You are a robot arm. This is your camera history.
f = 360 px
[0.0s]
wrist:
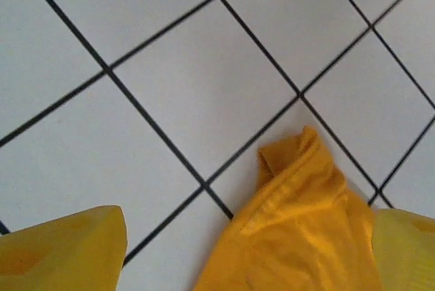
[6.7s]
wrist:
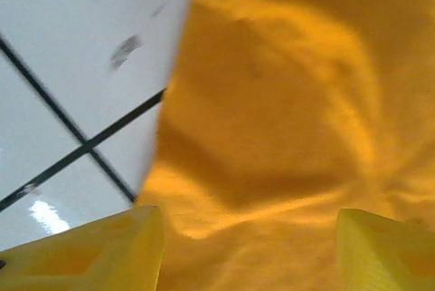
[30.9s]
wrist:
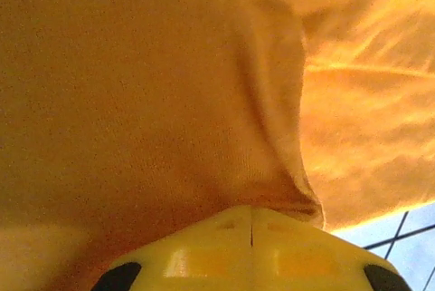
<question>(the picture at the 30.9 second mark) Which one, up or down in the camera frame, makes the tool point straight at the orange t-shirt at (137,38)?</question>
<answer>Up.</answer>
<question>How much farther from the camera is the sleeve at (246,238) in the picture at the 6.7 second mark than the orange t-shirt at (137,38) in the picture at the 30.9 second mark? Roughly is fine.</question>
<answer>10 cm.</answer>
